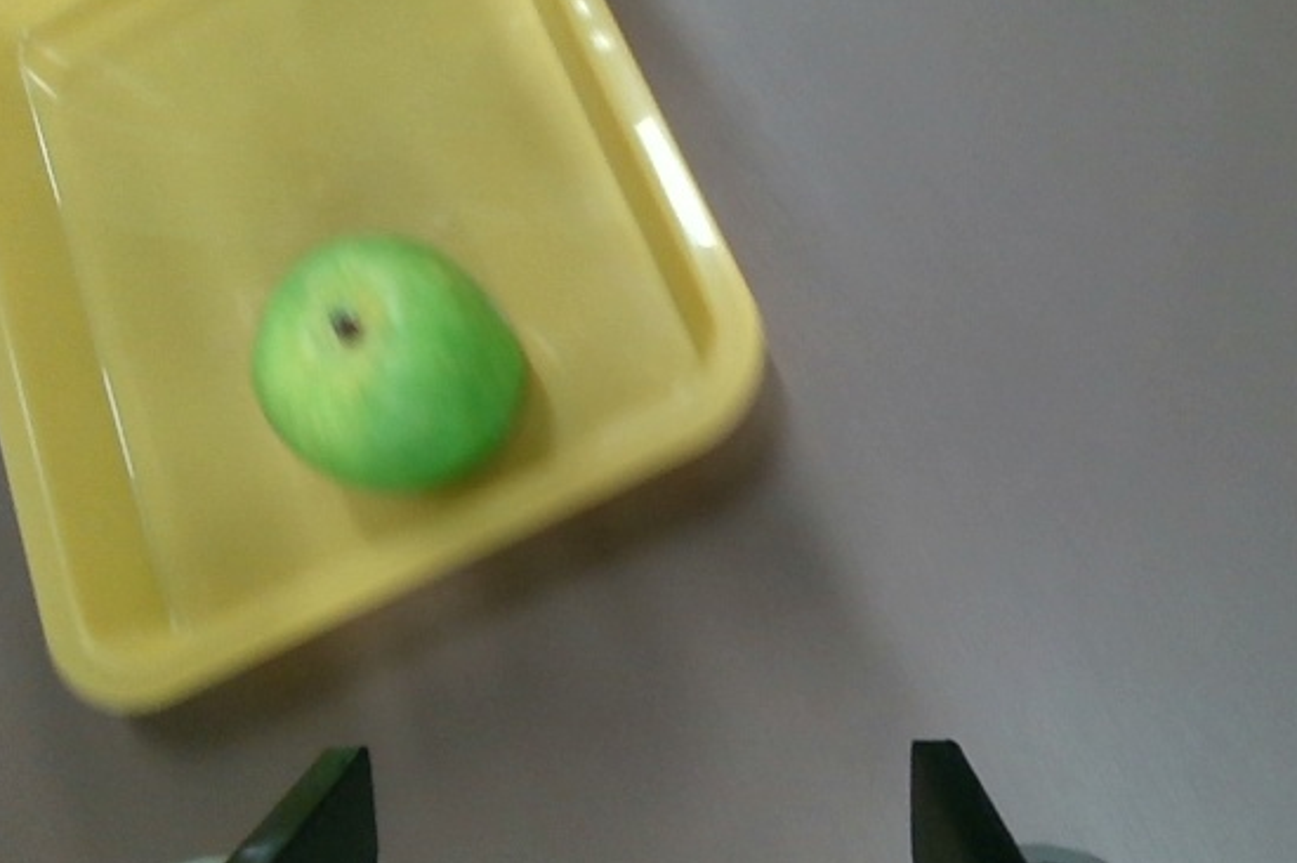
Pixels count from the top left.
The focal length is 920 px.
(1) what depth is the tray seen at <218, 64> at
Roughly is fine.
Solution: Close to 37 centimetres.
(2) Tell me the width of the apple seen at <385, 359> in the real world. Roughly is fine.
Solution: Around 7 centimetres, I'd say.
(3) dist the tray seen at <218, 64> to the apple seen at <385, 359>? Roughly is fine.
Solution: About 21 centimetres, straight-line.
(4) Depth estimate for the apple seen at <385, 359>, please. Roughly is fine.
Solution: Its depth is about 25 centimetres.
